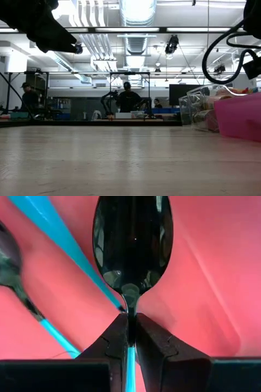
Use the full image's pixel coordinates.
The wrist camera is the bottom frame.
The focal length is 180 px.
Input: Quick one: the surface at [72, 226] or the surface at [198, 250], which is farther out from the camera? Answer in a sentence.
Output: The farther one is the surface at [198, 250].
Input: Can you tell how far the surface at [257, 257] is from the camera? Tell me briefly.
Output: Roughly 144 millimetres from the viewpoint.
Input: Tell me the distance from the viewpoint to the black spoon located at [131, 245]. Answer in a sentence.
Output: I'd estimate 88 millimetres.
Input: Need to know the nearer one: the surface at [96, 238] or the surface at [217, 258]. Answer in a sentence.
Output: The surface at [96, 238] is nearer the lens.
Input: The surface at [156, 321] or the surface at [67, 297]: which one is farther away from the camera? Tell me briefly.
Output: The surface at [156, 321], I'd say.
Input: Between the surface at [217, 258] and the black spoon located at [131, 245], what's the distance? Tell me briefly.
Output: Around 81 millimetres.
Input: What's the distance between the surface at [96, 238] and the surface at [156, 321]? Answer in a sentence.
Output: My estimate is 83 millimetres.
